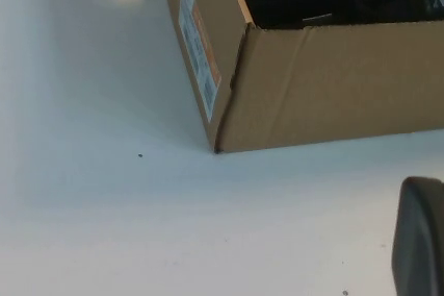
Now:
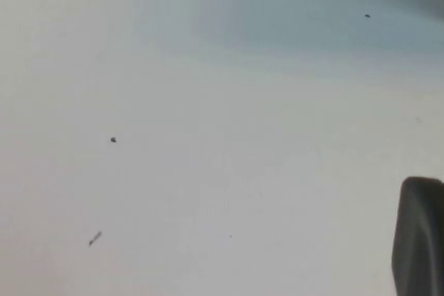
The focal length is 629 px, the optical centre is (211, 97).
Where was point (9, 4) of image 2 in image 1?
out of view
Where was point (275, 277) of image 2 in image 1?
out of view
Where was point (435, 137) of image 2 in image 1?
[187, 277]
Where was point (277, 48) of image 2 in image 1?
[65, 205]
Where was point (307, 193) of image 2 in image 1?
out of view
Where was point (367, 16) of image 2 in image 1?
[141, 154]
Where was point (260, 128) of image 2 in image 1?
out of view
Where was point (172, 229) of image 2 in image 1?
out of view
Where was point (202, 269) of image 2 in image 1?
out of view
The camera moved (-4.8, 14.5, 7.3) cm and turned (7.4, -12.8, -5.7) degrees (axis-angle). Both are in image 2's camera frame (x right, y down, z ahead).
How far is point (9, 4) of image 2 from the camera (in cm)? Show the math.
Same point in image 1: out of view, so can't triangulate
Estimated depth ≈ 35.3 cm
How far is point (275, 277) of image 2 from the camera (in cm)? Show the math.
Same point in image 1: out of view, so can't triangulate
Estimated depth ≈ 23.7 cm
